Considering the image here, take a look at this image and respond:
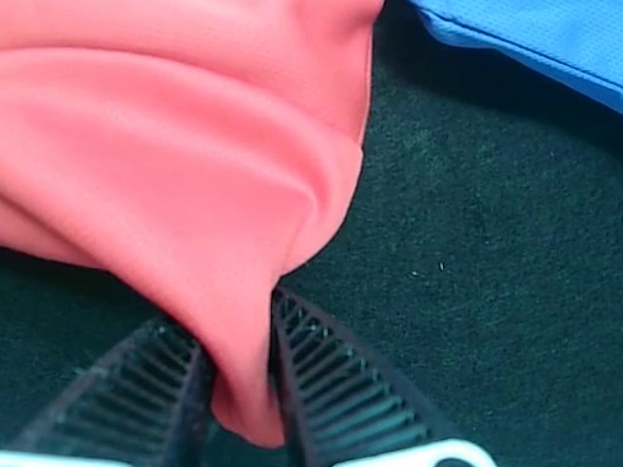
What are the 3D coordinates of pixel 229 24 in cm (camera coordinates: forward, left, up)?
(12.7, 1.8, 4.7)

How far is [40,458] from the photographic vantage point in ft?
0.249

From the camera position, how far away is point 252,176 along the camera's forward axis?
13.2 centimetres

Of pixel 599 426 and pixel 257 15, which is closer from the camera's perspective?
pixel 257 15

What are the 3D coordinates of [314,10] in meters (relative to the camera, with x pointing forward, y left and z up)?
(0.133, -0.001, 0.052)

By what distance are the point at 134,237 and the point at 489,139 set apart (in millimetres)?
121

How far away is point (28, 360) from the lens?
0.613 feet

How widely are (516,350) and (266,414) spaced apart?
12.0 cm

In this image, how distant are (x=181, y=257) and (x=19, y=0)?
6.8 cm

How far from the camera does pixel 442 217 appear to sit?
0.641 feet

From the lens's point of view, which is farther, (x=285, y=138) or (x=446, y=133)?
(x=446, y=133)

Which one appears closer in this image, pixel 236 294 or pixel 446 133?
pixel 236 294

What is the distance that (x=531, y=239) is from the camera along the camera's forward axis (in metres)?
0.202

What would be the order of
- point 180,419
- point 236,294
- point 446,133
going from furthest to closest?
1. point 446,133
2. point 236,294
3. point 180,419

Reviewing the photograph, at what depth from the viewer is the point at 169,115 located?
5.02 inches

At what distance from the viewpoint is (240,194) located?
0.131 meters

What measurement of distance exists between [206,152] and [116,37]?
0.032 metres

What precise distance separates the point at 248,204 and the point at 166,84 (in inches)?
1.29

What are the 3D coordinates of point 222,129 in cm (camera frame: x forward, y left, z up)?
(13.0, 2.0, 2.4)

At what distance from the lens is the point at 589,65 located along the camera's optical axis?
0.153 meters

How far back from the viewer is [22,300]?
0.595 ft

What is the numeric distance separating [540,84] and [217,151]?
0.114m

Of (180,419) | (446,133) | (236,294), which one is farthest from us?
(446,133)
